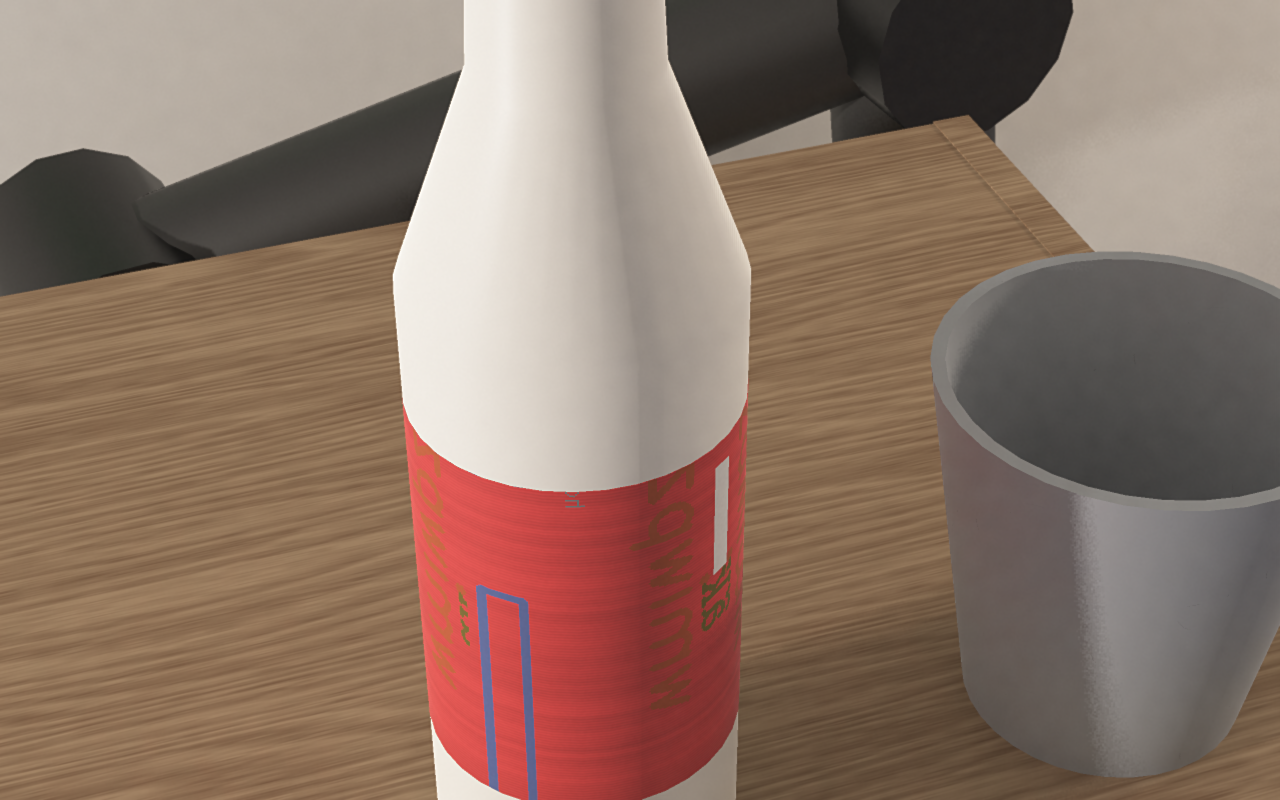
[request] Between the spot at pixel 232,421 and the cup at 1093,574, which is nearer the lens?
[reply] cup at 1093,574
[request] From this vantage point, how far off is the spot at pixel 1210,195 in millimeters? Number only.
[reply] 1176
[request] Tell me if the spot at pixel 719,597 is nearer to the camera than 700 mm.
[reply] yep
